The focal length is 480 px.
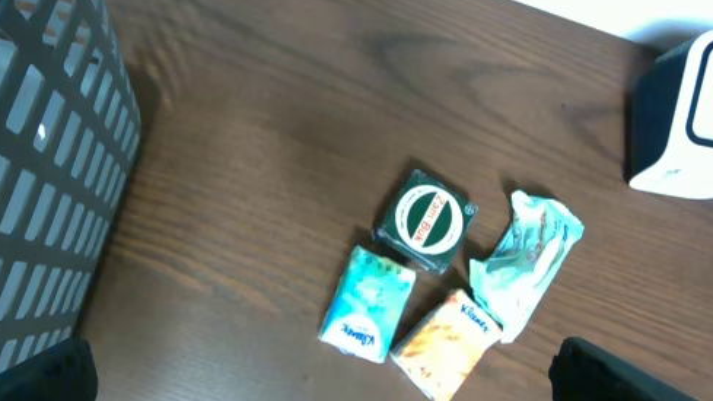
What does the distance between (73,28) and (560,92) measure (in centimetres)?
41.6

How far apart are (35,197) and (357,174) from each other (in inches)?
10.12

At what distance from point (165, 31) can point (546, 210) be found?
36.4 centimetres

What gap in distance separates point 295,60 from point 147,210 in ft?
0.601

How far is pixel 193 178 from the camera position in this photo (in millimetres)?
384

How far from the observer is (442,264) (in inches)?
14.97

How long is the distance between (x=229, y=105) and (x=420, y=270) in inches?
8.47

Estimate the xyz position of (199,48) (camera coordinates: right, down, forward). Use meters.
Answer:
(-0.140, -0.135, 0.410)

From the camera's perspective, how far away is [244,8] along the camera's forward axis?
1.399ft

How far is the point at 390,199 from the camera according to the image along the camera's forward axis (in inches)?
16.13

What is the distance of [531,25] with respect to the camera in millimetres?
475

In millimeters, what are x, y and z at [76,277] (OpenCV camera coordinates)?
(-175, 48, 282)

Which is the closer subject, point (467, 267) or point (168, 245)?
point (168, 245)

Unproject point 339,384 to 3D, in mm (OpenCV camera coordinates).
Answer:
(-14, 143, 369)

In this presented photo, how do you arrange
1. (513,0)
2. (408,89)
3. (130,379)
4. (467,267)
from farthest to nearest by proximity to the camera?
(513,0) > (408,89) > (467,267) > (130,379)

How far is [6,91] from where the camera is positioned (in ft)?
0.504

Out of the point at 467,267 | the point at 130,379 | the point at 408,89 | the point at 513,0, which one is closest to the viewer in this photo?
the point at 130,379

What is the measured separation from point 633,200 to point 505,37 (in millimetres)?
193

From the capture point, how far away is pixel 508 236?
410mm

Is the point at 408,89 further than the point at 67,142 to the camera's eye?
Yes

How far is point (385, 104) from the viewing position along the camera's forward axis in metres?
0.429

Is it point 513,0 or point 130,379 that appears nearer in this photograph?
point 130,379

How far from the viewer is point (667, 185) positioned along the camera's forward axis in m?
0.439
